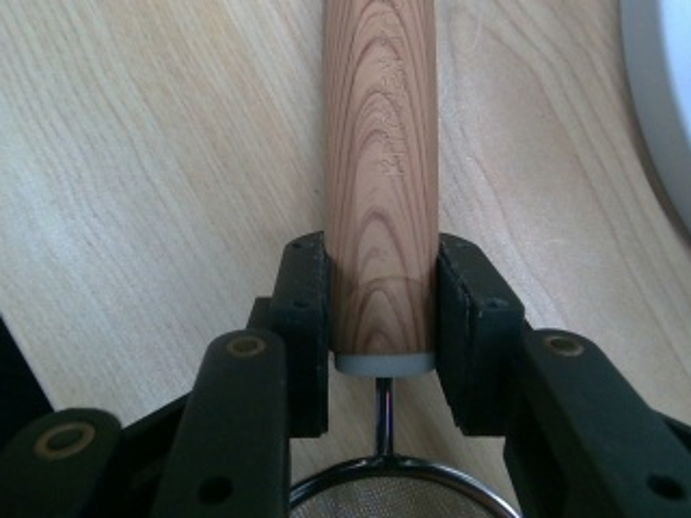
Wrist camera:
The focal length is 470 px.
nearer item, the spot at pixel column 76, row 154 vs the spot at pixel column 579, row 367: the spot at pixel column 579, row 367
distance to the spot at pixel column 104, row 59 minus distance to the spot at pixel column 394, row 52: 1.1 inches
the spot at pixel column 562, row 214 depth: 4.3 inches
